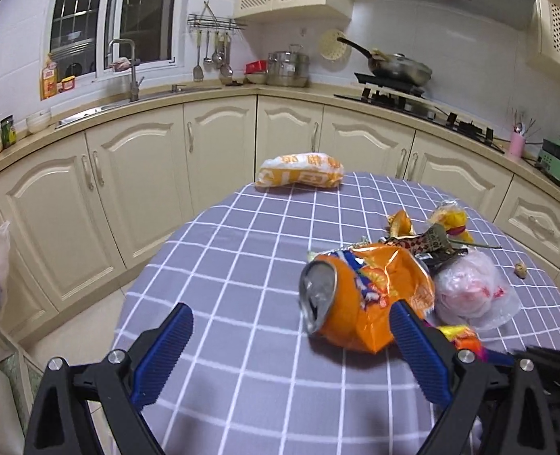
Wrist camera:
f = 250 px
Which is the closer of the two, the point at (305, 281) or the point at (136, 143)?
the point at (305, 281)

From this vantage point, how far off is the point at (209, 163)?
114.5cm

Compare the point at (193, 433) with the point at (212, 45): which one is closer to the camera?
the point at (193, 433)

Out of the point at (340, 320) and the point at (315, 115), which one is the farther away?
the point at (315, 115)

